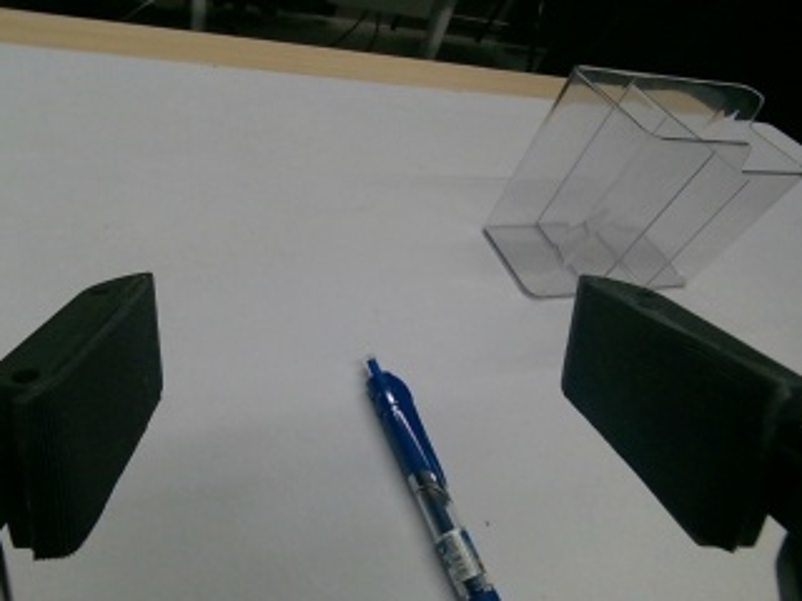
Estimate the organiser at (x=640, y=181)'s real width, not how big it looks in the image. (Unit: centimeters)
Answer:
Approximately 16.0 centimeters.
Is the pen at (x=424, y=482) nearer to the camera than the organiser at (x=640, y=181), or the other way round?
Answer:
It's the pen.
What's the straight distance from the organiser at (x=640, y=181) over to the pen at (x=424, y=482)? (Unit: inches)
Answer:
roughly 6.4 inches
